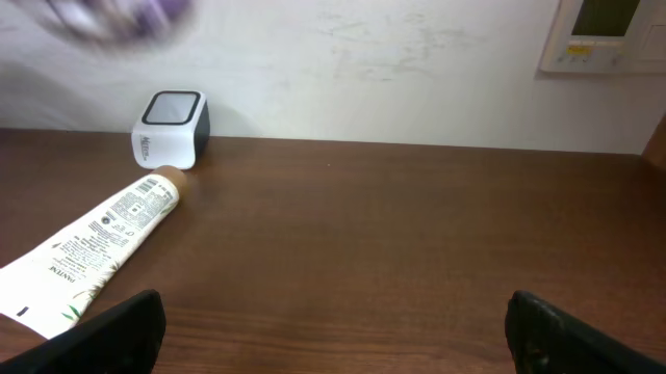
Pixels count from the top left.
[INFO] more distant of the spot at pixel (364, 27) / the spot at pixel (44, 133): spot at pixel (44, 133)
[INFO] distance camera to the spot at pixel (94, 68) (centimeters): 57.4
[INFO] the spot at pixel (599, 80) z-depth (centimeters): 56.0
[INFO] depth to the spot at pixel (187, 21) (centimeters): 53.1
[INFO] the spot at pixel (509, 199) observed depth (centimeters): 47.0
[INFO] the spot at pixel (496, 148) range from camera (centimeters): 62.9
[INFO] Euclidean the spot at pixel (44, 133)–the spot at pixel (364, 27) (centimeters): 60.3
